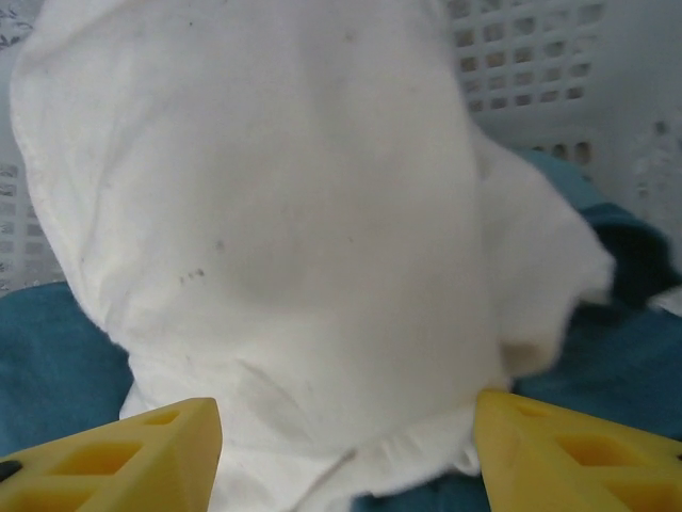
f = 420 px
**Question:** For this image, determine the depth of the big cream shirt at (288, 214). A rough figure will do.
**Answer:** approximately 4 inches

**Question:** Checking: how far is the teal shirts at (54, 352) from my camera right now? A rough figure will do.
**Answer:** approximately 8 inches

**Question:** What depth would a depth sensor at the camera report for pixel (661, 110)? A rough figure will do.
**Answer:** approximately 5 inches

